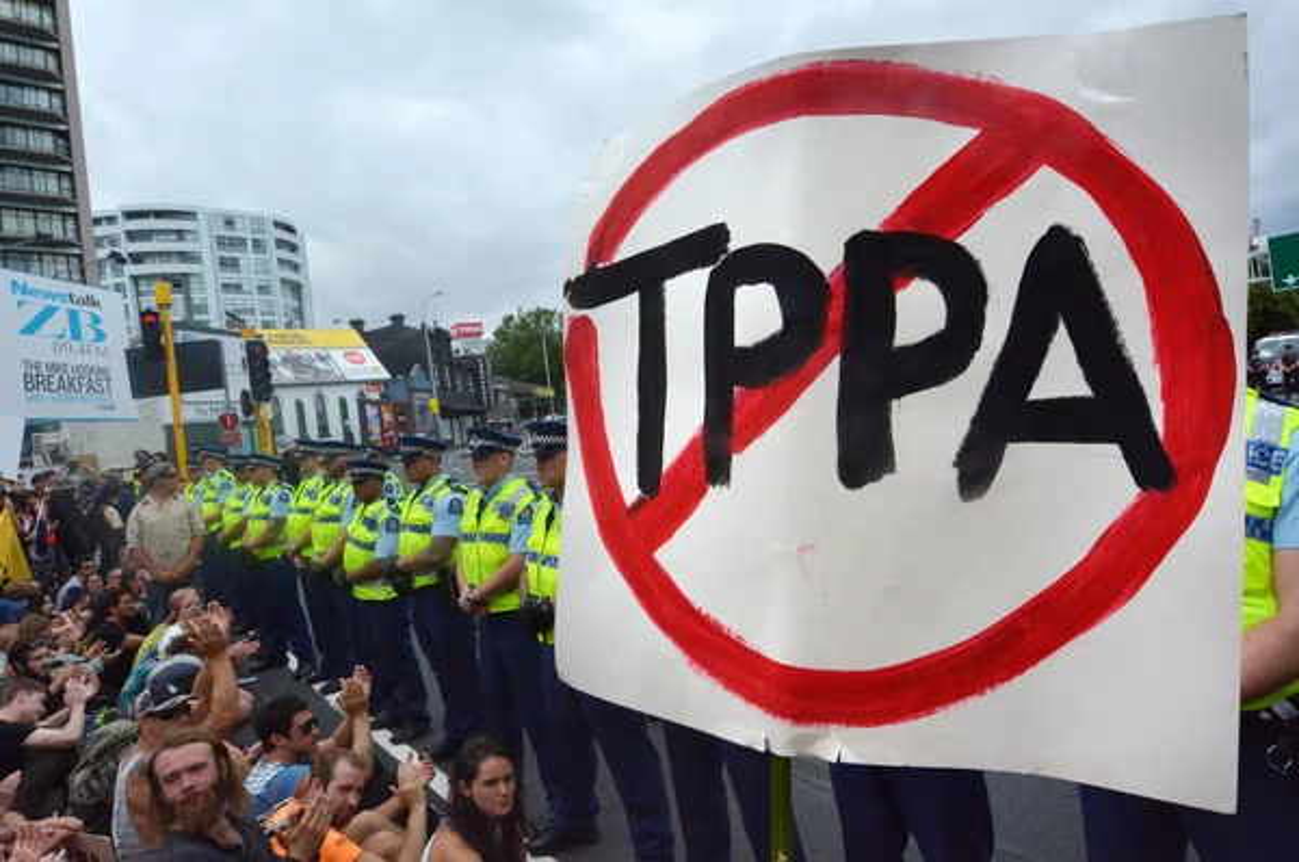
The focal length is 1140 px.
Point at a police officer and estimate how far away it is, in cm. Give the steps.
Position in the image: (503, 603)
Opposite edges: (481, 429), (550, 806)
Size in pixels = √((550 - 481)² + (806 - 429)²) = 383 px
Physical size ≈ 167.6 cm
Distance from the camera = focal length · physical size / size in pixels = 1140 · 167.6 / 383 = 498.9 cm
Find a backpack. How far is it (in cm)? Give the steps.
Position in the image: (100, 776)
Opposite edges: (83, 828), (117, 722)
Size in pixels = √((117 - 83)² + (828 - 722)²) = 111 px
Physical size ≈ 38.9 cm
Distance from the camera = focal length · physical size / size in pixels = 1140 · 38.9 / 111 = 399.5 cm
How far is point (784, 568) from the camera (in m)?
2.260
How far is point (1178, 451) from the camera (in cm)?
214.3
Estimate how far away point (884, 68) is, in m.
2.238
